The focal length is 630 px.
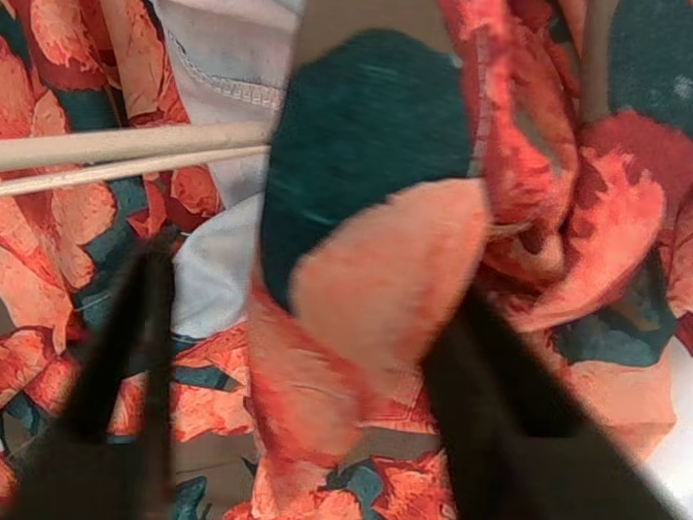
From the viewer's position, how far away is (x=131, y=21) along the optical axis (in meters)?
0.240

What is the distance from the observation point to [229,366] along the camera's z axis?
26.8 centimetres

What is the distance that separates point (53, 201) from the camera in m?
0.245

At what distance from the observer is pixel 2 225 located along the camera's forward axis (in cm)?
26.3

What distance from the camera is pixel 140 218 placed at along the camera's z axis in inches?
9.51

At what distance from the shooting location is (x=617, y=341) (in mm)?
190

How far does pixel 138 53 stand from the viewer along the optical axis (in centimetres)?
24.0

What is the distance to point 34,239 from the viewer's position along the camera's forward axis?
0.866 feet

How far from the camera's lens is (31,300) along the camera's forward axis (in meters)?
0.279
